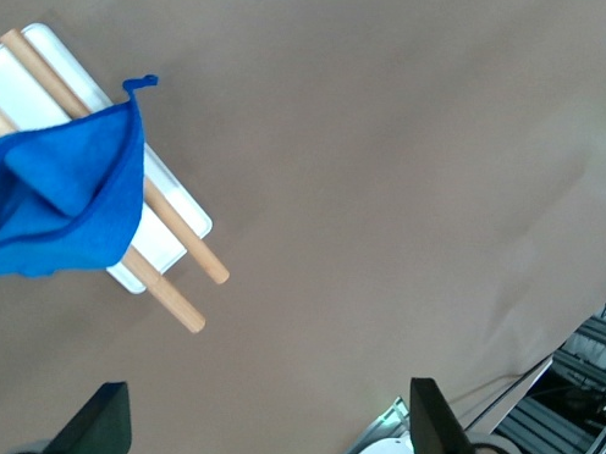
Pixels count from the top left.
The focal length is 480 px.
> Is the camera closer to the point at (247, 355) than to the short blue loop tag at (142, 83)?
no
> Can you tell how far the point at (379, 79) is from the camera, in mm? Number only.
554
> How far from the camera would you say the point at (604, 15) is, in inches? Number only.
29.3
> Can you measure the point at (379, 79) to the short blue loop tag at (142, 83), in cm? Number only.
27.4
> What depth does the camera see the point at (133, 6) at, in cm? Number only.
40.5
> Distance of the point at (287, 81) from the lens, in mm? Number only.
497
